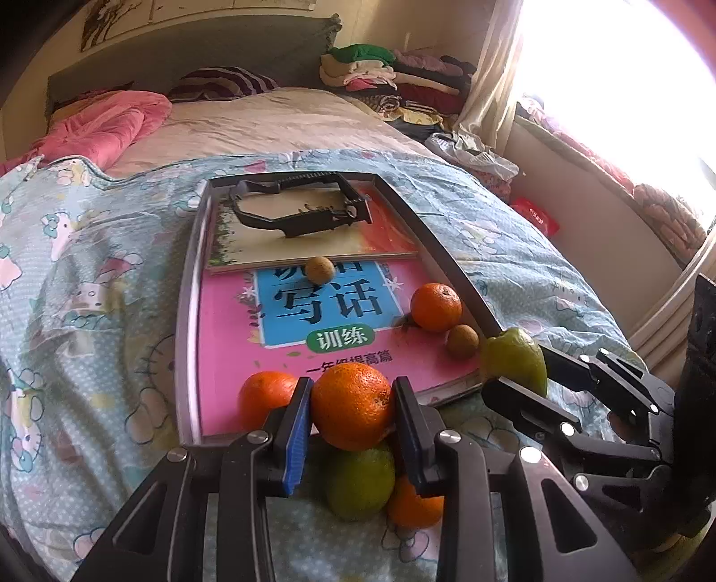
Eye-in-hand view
what is distance of the small brown fruit near (462, 341) to the camera
A rough figure will do. Say it as you would aloud.
one hundred ninety-five millimetres
Work out how far the tray near (185, 314) is from the camera's viewpoint. A rough figure will do. Say it as you would aloud.
one hundred sixty-three millimetres
Say the depth of the orange near (351, 405). A rough figure will do. Say it as you would aloud.
one hundred one millimetres
Report the depth value at pixel (202, 360). A rough figure will do. Say it as you would aloud.
one hundred sixty-eight millimetres
